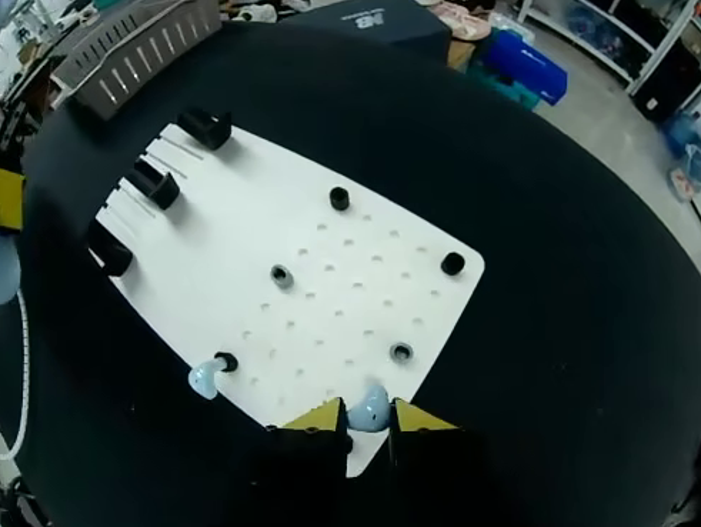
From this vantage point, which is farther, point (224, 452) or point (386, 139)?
point (386, 139)

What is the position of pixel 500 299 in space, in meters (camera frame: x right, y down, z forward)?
(0.096, 0.022, 0.176)

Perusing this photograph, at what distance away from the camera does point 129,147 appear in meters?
0.239

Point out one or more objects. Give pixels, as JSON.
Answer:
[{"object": "earbud", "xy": [366, 410]}]

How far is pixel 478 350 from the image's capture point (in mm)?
166

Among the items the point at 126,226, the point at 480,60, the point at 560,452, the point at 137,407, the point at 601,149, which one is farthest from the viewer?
the point at 601,149

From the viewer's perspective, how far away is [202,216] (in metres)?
0.194

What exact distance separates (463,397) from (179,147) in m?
0.290

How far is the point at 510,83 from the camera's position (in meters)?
0.890

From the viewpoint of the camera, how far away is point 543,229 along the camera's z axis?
0.629 feet

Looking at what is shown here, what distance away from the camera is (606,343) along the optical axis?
16.1 centimetres

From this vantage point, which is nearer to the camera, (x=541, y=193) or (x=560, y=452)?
(x=560, y=452)

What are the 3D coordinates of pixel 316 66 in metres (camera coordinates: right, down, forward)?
(-0.037, -0.201, 0.258)

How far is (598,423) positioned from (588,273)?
0.385 ft

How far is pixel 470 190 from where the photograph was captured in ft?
0.663

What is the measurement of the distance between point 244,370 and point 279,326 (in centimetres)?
3.4

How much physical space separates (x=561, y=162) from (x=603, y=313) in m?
0.139

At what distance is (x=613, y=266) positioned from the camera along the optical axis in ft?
0.592
